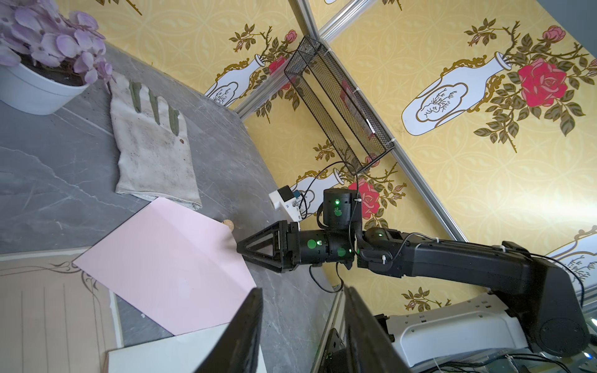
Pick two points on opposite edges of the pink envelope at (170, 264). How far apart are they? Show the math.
Actual span ≈ 16.1 cm
Endpoints: (139, 309), (205, 216)
Apparent span = √((205 − 139)² + (309 − 216)²) = 114 px
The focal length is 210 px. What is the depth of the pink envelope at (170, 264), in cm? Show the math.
Distance from the camera = focal length × actual span / apparent span = 210 × 16.1 / 114 = 29.7 cm
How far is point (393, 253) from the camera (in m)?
0.32
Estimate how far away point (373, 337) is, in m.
0.07
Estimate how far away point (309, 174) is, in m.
0.79
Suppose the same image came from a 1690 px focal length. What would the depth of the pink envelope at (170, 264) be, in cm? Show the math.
Distance from the camera = focal length × actual span / apparent span = 1690 × 16.1 / 114 = 238.7 cm
